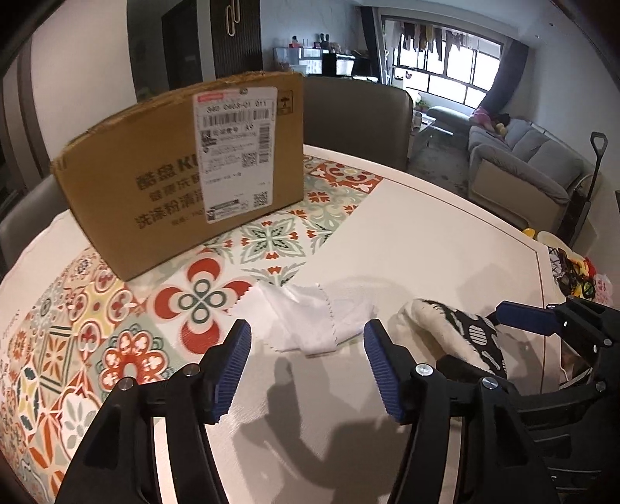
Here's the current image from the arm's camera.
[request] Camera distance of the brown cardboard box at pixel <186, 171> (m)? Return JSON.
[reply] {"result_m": 0.168}
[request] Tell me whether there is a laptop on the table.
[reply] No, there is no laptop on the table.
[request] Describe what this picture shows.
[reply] A gripper with dark blue fingertips reaches over a table with a colorful floral tile pattern, where a thin white item lies near a brown box with a shipping label, with a living room and grey sofa in the background.
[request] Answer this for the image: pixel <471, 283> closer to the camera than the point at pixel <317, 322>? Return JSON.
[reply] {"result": false}
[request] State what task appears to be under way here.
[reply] The gripper seems to be about to pick up or handle the thin white item on the table.
